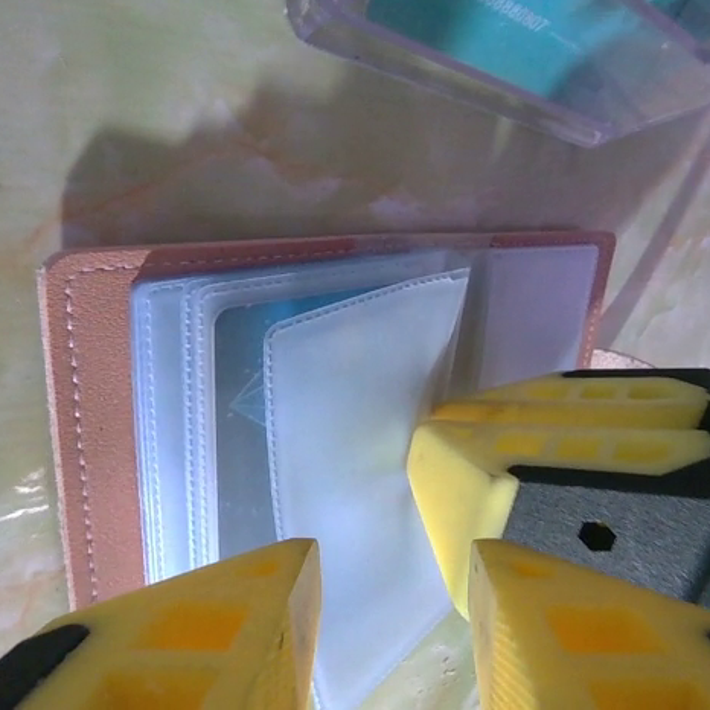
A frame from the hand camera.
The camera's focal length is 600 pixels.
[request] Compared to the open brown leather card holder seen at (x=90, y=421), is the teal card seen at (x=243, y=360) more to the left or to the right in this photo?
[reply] Right
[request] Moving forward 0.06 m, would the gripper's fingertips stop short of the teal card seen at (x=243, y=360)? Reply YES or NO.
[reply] NO
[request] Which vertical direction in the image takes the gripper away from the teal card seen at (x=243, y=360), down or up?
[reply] Down
